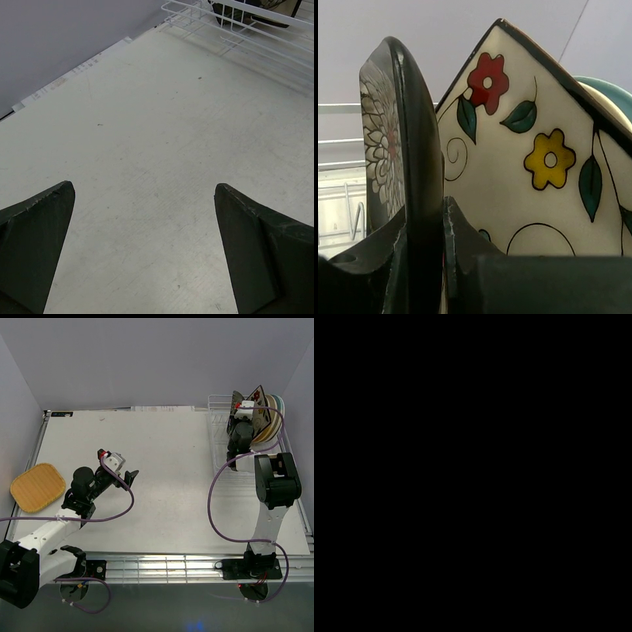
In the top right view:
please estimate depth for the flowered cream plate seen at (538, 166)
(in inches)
Maybe 7.0 inches.
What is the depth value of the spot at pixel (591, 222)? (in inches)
The camera is 5.7 inches from the spot at pixel (591, 222).
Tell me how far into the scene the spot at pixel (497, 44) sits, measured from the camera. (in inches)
About 8.5 inches.
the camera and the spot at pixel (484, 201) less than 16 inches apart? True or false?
true
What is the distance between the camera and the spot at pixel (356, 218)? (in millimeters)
Somewhere near 318 millimeters.
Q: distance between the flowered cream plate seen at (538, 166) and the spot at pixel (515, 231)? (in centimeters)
Straight line: 4.0 centimeters.
